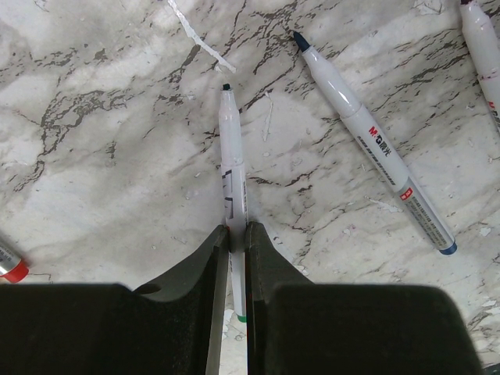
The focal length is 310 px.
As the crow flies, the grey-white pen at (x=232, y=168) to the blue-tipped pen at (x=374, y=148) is six centimetres.
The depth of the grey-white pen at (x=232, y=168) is thirteen centimetres.
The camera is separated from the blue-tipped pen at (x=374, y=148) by twelve centimetres.
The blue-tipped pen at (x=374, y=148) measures one centimetre across.
